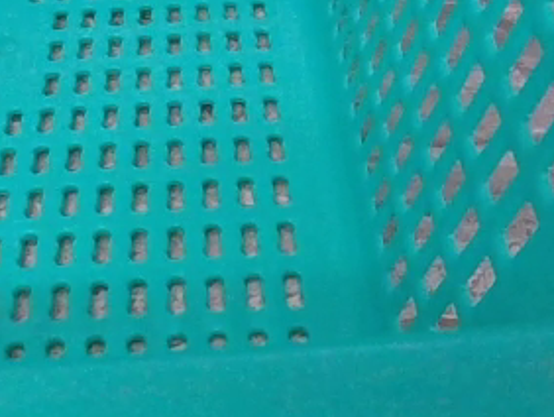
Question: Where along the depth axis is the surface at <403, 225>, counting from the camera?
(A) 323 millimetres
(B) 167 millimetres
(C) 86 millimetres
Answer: (B)

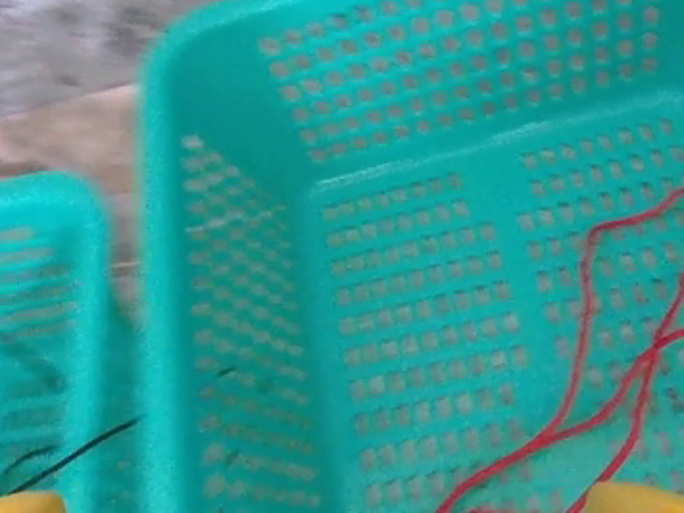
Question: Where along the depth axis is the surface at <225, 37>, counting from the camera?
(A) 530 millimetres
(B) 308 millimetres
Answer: (B)

